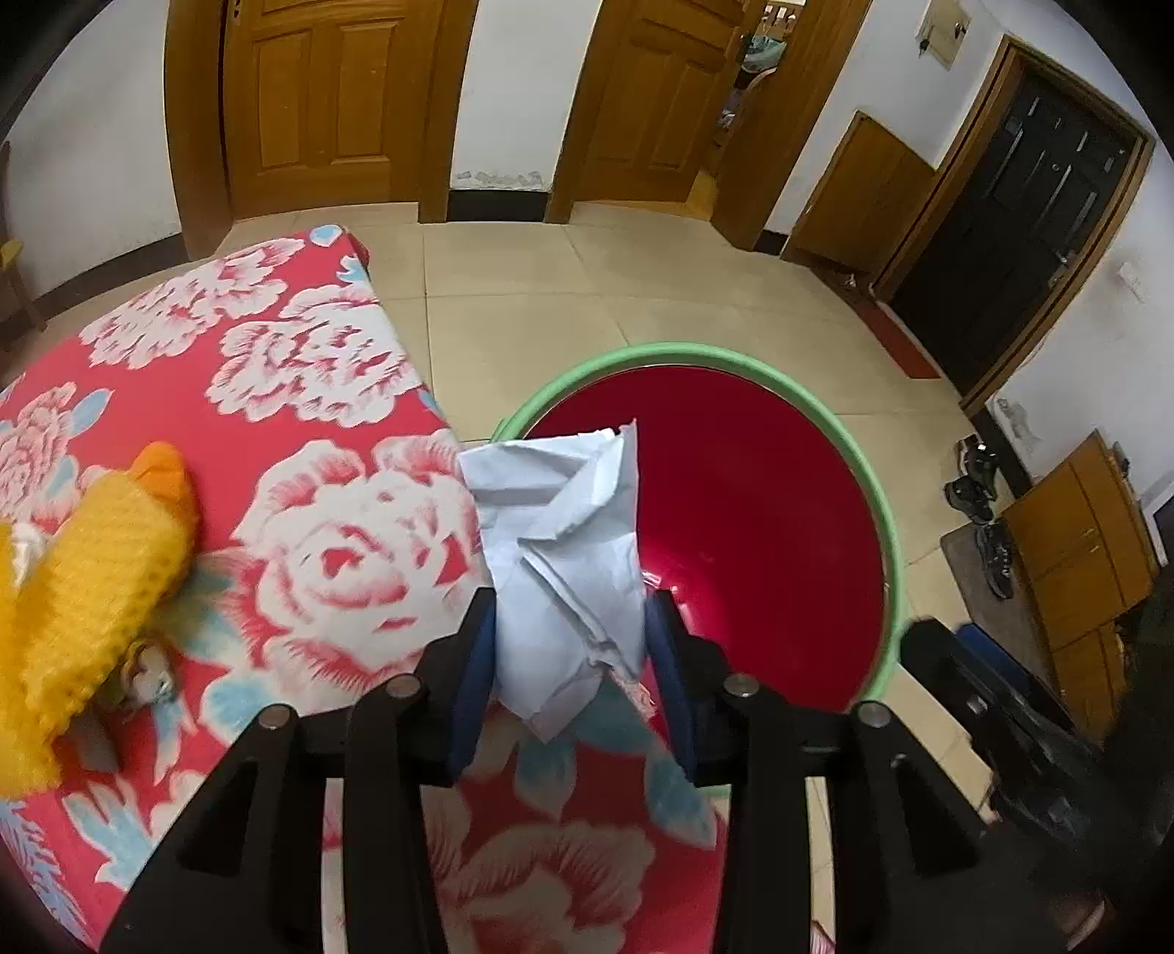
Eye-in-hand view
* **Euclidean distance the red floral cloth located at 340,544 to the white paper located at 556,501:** 3.1 in
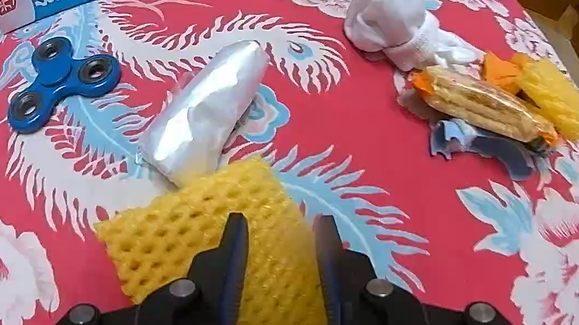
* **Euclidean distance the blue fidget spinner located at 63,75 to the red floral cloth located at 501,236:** 10.2 in
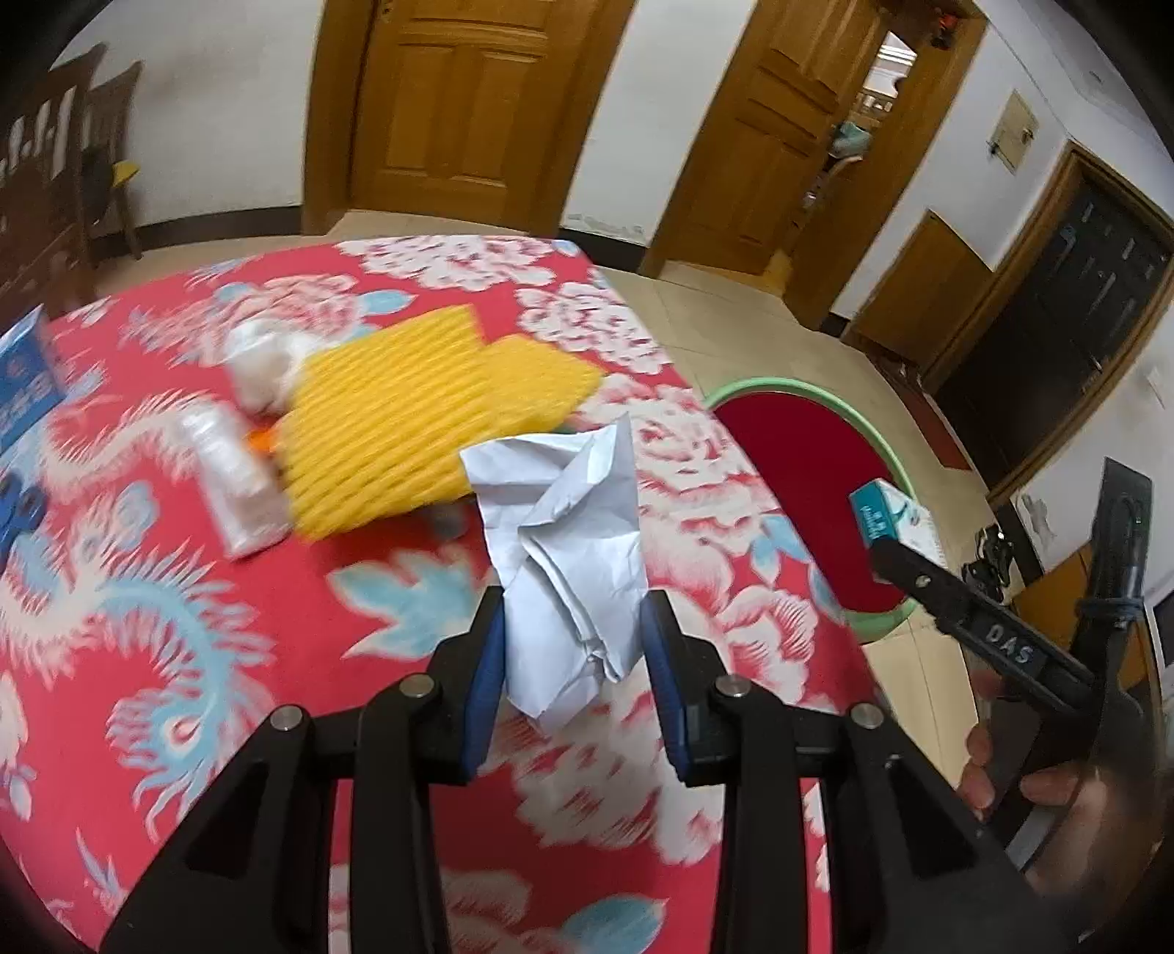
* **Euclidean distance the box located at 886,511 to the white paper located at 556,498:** 6.7 in
